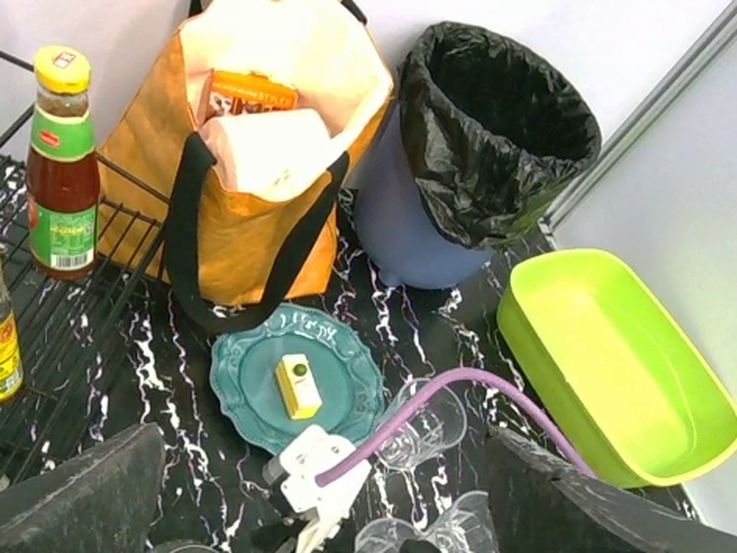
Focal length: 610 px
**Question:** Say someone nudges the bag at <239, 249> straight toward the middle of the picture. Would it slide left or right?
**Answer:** right

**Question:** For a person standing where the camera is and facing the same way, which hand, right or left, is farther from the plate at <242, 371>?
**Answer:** right

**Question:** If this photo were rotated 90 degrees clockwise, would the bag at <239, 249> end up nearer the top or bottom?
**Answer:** top

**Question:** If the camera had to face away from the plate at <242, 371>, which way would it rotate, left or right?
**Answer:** right

